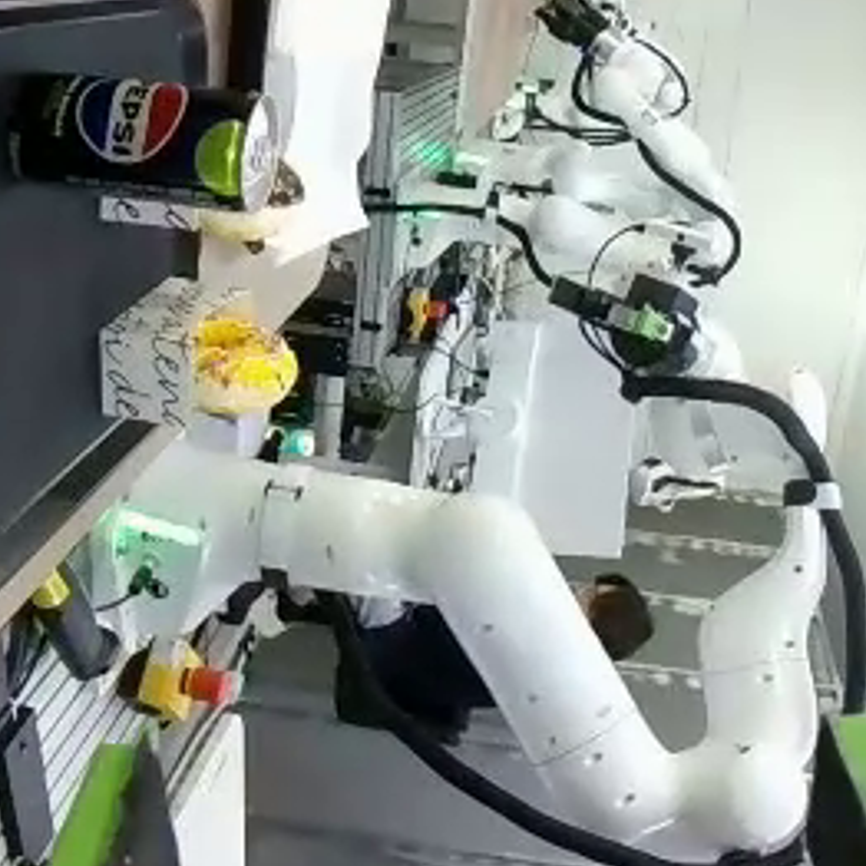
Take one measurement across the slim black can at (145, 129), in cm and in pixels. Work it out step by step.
Actual size ≈ 4.6 cm
Edge pixels: (139, 193), (151, 84)
Size in the image = √((151 - 139)² + (193 - 84)²) = 110 px
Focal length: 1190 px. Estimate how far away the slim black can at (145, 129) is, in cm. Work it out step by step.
Depth = focal length × actual size / size in the image = 1190 × 4.6 / 110 = 49.8 cm
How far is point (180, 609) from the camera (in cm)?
110.9
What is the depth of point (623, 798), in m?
0.990
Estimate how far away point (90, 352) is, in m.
0.623
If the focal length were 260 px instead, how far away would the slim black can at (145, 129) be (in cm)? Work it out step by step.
Depth = focal length × actual size / size in the image = 260 × 4.6 / 110 = 10.9 cm
